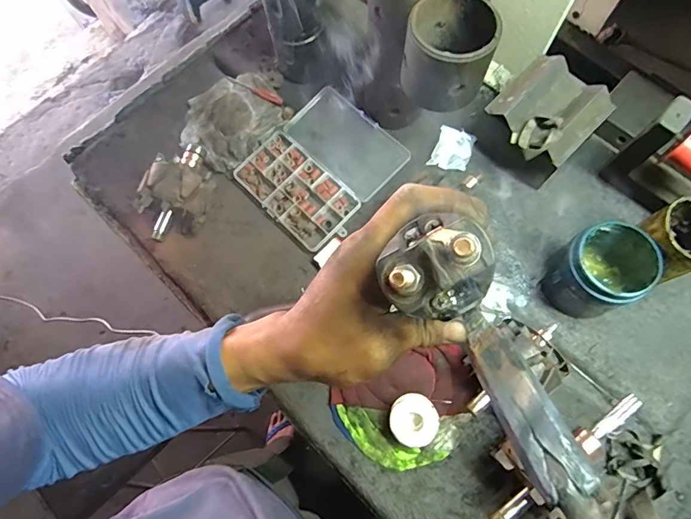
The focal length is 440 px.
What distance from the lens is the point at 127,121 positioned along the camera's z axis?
66.4 cm

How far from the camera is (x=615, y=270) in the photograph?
21.73 inches

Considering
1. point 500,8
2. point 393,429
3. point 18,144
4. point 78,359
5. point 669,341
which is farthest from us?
point 18,144

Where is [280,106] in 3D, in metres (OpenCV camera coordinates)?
(-0.101, -0.235, 0.671)

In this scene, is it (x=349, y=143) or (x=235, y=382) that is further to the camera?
(x=349, y=143)

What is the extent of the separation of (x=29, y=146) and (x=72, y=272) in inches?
29.19

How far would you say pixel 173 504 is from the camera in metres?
0.410

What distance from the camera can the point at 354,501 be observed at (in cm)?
104.6

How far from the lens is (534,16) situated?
28.16 inches

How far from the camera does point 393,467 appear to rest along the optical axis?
50.9 cm

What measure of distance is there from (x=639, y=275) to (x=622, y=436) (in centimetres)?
19.3

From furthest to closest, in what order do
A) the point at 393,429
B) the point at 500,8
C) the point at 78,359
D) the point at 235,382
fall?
the point at 500,8 > the point at 393,429 > the point at 78,359 > the point at 235,382

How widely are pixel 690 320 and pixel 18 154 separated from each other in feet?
8.221

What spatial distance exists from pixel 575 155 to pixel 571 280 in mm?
220

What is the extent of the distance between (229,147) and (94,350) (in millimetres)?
392

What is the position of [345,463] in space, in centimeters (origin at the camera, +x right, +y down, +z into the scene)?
(0.0, 24.0, 51.5)

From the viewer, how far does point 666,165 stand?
1.683 ft

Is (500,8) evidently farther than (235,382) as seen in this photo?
Yes

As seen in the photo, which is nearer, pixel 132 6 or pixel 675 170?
pixel 675 170

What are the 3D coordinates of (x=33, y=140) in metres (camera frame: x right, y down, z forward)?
(-1.449, -0.551, 2.030)

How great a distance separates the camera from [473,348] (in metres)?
0.196

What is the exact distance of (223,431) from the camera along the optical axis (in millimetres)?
1298

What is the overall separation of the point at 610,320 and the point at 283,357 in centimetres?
47.3
